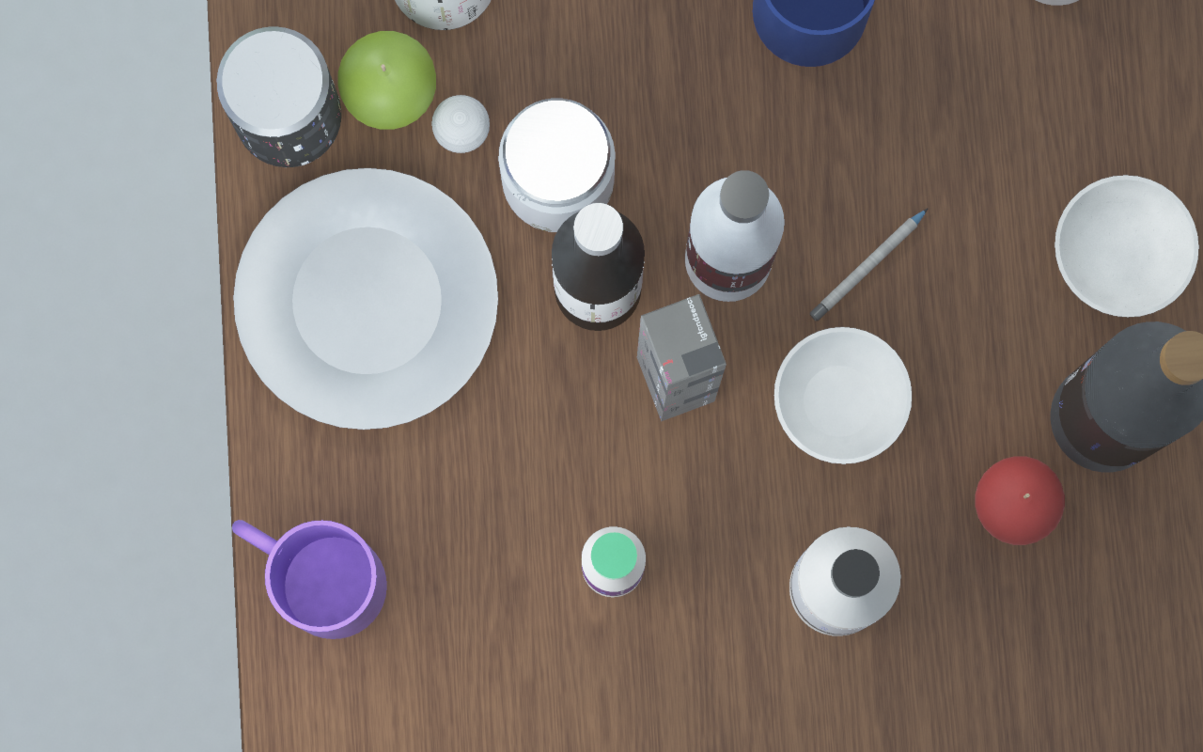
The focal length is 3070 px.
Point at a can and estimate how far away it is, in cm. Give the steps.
Pixel: (279, 96)
Opposite edges: (230, 122), (329, 72)
Apparent size = sqrt((329 - 230)**2 + (122 - 72)**2) = 111 px
Real size ~ 7.3 cm
Distance from the camera = focal length * real size / apparent size = 3070 * 7.3 / 111 = 201.9 cm
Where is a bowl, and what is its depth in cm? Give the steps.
Pixel: (842, 395)
Opposite edges: (774, 395), (911, 395)
Apparent size = 911 - 774 = 137 px
Real size ~ 9.2 cm
Distance from the camera = focal length * real size / apparent size = 3070 * 9.2 / 137 = 206.2 cm
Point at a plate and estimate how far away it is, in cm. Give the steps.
Pixel: (366, 298)
Opposite edges: (273, 391), (458, 206)
Apparent size = sqrt((458 - 273)**2 + (391 - 206)**2) = 262 px
Real size ~ 17.9 cm
Distance from the camera = focal length * real size / apparent size = 3070 * 17.9 / 262 = 209.7 cm
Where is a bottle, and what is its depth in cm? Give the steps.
Pixel: (598, 267)
Opposite edges: (553, 266), (643, 266)
Apparent size = 643 - 553 = 90 px
Real size ~ 5.8 cm
Distance from the camera = focal length * real size / apparent size = 3070 * 5.8 / 90 = 197.8 cm
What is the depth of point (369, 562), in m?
1.981
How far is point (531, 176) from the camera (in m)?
2.022
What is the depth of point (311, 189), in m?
2.104
